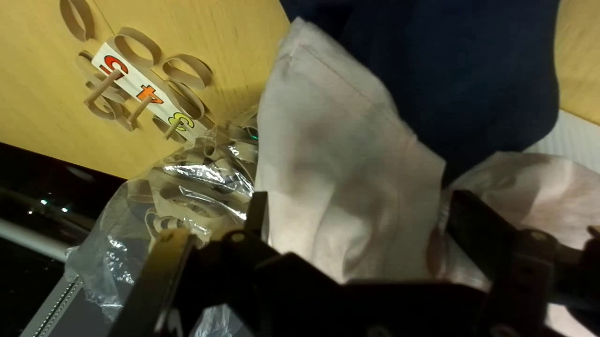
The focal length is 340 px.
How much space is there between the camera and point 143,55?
0.35 metres

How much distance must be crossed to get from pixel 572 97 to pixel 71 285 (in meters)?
0.75

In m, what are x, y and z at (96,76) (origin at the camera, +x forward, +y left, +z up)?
(0.413, 0.243, 0.111)

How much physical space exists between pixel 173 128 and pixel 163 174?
7.11 inches

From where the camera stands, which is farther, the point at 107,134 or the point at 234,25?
the point at 107,134

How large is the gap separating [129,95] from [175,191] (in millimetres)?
243

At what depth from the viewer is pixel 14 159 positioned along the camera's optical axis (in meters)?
1.44

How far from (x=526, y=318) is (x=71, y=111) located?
628mm

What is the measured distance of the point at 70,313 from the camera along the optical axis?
0.59 metres

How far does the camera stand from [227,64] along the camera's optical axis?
32.5 cm

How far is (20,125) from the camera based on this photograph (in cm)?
66.7

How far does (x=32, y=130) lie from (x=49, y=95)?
21.3cm

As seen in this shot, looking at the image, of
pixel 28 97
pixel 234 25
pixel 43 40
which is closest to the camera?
pixel 234 25

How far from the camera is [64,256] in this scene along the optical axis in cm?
70.1

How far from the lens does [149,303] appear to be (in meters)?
0.08

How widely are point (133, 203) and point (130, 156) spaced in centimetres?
40.1

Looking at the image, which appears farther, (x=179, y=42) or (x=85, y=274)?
(x=179, y=42)

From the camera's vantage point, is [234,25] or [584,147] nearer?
[584,147]

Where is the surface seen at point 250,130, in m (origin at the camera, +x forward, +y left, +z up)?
(0.265, 0.038, 0.029)

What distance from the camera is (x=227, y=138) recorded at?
265 mm

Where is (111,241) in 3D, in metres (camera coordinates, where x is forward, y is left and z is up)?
(0.241, 0.132, -0.051)

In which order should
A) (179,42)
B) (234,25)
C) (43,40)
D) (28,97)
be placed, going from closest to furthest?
(234,25)
(179,42)
(43,40)
(28,97)

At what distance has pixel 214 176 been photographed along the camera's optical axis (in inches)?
9.75
